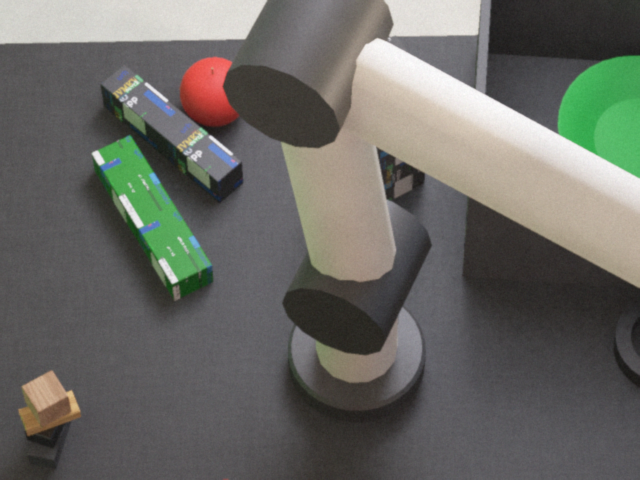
Query: Find which of pixel (305, 42) and pixel (28, 339) lies farther from the camera. Reply in plain English.
Result: Of pixel (305, 42) and pixel (28, 339), the camera is farther from pixel (28, 339).
Query: 3 ft: is the cube at (46, 399) farther than that from the camera?
Result: yes
Query: Could you work out the distance between the cube at (46, 399) and the box at (172, 134)? Reply in plain English.
Result: The Euclidean distance from the cube at (46, 399) to the box at (172, 134) measures 1.2 ft.
Query: If I drew a straight line from pixel (155, 134) to pixel (46, 374), how long would it be? Reply in plain English.
Result: From pixel (155, 134) to pixel (46, 374) it is 1.1 ft.
